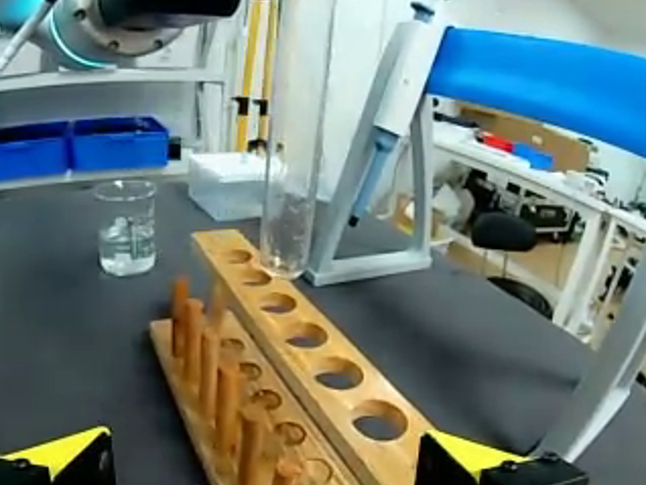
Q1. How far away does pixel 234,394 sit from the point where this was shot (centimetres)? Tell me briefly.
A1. The distance from the camera to pixel 234,394 is 18.8 centimetres.

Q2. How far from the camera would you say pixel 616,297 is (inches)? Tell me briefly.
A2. From where the picture was taken, pixel 616,297 is about 106.3 inches away.

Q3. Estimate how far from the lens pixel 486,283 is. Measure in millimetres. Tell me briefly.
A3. From the viewpoint of this photo, pixel 486,283 is 500 millimetres away.

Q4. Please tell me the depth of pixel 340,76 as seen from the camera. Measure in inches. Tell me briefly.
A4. From the viewpoint of this photo, pixel 340,76 is 105.1 inches away.

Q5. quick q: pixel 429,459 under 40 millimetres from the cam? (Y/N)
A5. N

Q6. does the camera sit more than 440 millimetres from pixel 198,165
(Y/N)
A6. Y

